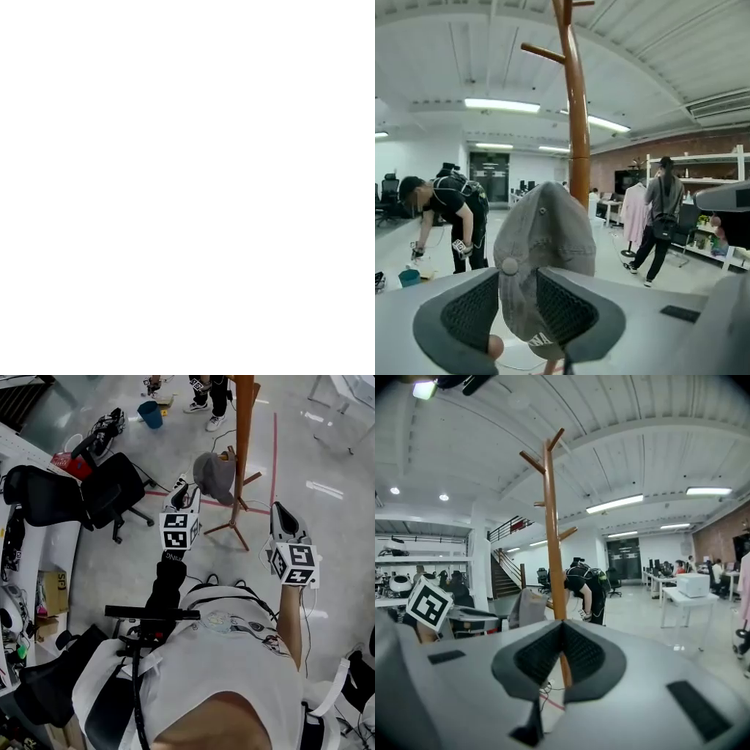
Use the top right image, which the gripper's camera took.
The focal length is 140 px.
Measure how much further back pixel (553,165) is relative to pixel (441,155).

2.43 m.

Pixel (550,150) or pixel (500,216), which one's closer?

Pixel (500,216).

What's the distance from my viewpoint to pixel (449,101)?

2.07 m.

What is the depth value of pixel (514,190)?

4.73 m.

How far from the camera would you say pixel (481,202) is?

1.12 m.

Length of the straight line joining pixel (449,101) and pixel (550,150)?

3.53 m.

